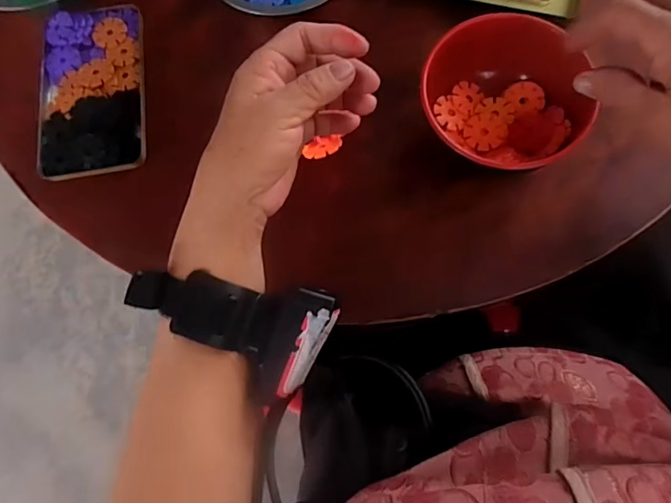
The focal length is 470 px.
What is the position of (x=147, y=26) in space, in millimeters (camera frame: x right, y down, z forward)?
(-177, -214, 431)

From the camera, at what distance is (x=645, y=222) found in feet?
1.204

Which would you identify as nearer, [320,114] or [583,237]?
[320,114]

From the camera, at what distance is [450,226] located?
15.03 inches

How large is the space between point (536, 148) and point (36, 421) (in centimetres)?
101.1

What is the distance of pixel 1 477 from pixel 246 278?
95.3 cm

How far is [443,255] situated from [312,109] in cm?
17.7

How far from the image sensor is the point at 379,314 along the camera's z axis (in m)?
0.378

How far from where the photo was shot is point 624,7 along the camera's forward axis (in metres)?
0.235

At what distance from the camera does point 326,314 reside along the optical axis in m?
0.273

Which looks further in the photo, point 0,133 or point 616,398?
point 0,133

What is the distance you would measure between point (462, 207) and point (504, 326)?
0.188 meters

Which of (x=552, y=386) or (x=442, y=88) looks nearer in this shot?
(x=552, y=386)

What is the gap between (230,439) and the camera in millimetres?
272

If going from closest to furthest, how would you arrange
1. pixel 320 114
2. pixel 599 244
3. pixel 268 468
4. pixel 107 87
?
pixel 268 468 → pixel 320 114 → pixel 599 244 → pixel 107 87

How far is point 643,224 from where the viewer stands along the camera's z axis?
0.367 m

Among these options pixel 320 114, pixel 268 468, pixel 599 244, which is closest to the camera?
pixel 268 468

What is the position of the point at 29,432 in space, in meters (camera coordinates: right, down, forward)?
(-0.581, 0.341, 0.934)

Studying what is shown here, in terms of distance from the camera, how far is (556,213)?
37.4 cm

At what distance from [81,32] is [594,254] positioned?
0.488 meters

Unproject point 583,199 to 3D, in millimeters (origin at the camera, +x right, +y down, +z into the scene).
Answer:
(202, -44, 377)

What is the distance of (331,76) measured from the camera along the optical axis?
0.860ft

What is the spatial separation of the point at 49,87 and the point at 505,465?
0.467 metres
